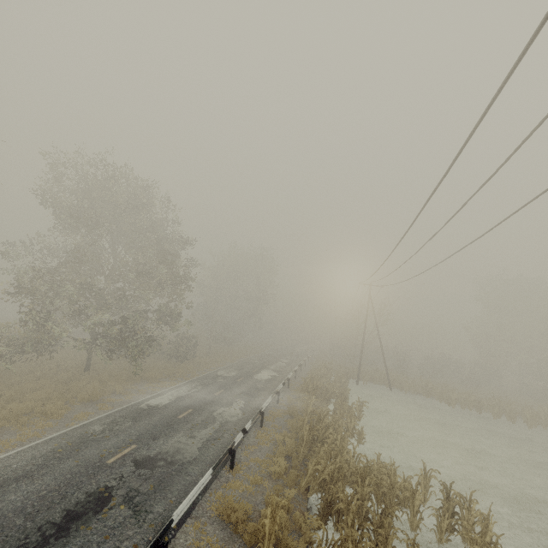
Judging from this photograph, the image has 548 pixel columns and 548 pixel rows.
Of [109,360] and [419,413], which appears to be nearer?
[109,360]

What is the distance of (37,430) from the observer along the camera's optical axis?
1245 cm

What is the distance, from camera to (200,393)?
65.5ft

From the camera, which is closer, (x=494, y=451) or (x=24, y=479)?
(x=24, y=479)

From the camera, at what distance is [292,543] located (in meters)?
7.55

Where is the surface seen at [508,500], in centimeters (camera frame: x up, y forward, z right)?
(-1056, 1277, 1092)

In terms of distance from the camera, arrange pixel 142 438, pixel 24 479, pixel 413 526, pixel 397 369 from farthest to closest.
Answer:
pixel 397 369 > pixel 142 438 > pixel 413 526 > pixel 24 479

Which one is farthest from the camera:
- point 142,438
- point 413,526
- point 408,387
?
point 408,387

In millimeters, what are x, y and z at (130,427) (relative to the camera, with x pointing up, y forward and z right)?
(-7446, 13273, -6948)

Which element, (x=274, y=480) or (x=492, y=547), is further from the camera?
(x=274, y=480)

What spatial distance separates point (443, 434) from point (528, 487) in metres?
6.33

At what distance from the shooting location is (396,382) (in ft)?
109

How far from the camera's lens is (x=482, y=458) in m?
17.1

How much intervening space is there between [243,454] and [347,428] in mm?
6757

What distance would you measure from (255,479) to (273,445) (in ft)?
11.5

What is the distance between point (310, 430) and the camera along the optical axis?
42.6 feet

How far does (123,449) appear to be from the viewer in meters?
11.2

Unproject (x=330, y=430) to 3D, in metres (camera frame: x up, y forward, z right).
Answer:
(-8.31, 14.57, 3.03)
